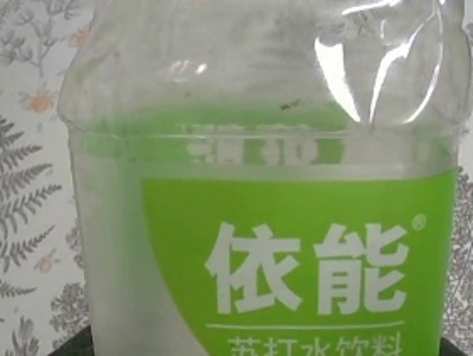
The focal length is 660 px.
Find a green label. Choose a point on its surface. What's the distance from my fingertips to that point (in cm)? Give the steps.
Where the fingertips would meet: pixel (265, 321), depth ≈ 14.9 cm
Green label: pixel (308, 282), depth ≈ 8.5 cm
Forward = object depth − fingertip depth = 8.5 − 14.9 = -6.4 cm
Right of the fingertips ≈ 0.5 cm
Down from the fingertips ≈ -1.3 cm
Total distance = √(forward² + right² + down²) = √((-6.4)² + 0.5² + (-1.3)²) = 6.5 cm
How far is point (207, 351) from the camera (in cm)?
8.8
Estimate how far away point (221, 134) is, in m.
0.081
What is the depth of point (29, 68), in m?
0.492
